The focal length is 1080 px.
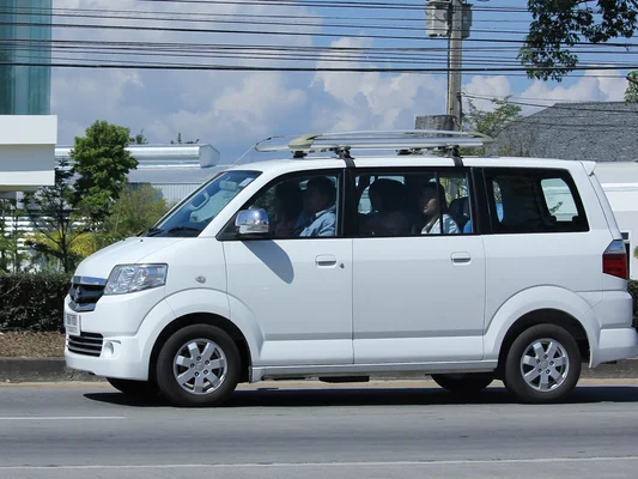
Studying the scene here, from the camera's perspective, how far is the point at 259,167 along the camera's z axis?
32.2 ft

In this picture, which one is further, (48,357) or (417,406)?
(48,357)

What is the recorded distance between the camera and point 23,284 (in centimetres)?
1413

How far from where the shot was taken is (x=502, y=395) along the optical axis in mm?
10955

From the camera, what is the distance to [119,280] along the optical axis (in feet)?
29.9

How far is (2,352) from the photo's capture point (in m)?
12.9

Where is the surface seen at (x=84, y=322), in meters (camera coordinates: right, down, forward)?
(-2.02, 0.72, 9.28)

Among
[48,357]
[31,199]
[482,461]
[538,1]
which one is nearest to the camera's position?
[482,461]

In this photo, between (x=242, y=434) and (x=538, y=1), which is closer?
(x=242, y=434)

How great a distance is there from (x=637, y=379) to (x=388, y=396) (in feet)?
13.1

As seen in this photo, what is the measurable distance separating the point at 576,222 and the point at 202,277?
3.52 metres

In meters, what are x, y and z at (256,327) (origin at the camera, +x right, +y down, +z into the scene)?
(-0.54, 0.76, 9.27)

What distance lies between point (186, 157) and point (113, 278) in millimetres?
62020

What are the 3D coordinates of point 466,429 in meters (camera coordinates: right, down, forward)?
(1.18, 1.52, 8.64)

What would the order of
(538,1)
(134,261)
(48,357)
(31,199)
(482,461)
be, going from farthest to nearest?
1. (31,199)
2. (538,1)
3. (48,357)
4. (134,261)
5. (482,461)

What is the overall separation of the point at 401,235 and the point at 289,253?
1041 mm

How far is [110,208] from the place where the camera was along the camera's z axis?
31746 millimetres

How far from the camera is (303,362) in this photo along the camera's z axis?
368 inches

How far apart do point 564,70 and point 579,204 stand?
858 centimetres

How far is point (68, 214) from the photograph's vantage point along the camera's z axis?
21340 mm

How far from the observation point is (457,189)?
9908 millimetres

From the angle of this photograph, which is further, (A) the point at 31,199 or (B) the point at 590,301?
(A) the point at 31,199

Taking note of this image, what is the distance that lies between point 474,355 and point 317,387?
2.68 metres
